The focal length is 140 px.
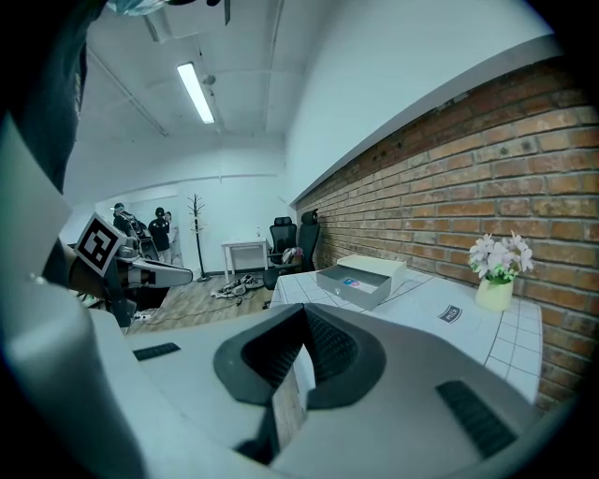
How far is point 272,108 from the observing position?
6.835 feet

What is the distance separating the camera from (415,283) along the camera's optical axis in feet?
1.45

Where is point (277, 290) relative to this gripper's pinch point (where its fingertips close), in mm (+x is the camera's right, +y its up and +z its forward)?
(-107, -218, 560)

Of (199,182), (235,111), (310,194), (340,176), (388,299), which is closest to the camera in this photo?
(388,299)

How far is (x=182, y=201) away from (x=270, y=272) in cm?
273.6

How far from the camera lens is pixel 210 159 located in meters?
2.68

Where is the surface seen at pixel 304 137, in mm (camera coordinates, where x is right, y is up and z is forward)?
(51, 1234, 1574)

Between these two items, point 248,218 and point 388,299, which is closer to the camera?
point 388,299

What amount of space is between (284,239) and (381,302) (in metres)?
2.40

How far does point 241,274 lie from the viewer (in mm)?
2911

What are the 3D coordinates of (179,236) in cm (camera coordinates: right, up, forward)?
(-272.7, -1.1, 260.5)

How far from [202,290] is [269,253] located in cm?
138.9

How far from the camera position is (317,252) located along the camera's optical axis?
1.88 m

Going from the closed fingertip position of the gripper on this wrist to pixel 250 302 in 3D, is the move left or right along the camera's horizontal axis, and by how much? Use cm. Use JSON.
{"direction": "left", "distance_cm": 68.5}

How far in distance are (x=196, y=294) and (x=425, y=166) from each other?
2979 mm

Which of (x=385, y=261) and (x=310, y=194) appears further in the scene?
(x=310, y=194)

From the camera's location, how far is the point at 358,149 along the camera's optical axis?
2.433ft

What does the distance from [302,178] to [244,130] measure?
244.6cm

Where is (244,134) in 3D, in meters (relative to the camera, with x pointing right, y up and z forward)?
(-1.330, 2.422, 2.814)

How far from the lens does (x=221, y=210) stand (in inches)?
109.22

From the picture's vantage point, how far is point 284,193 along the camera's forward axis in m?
3.05

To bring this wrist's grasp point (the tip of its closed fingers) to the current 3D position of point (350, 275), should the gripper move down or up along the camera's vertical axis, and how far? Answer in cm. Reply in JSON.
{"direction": "down", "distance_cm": 11.0}

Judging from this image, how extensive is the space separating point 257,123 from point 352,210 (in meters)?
3.19

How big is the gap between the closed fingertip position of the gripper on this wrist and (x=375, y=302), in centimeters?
35.0

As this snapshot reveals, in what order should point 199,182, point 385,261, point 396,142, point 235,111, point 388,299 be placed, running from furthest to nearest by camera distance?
point 199,182
point 235,111
point 396,142
point 385,261
point 388,299

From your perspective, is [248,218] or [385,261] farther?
[248,218]

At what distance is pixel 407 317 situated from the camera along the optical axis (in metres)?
0.28
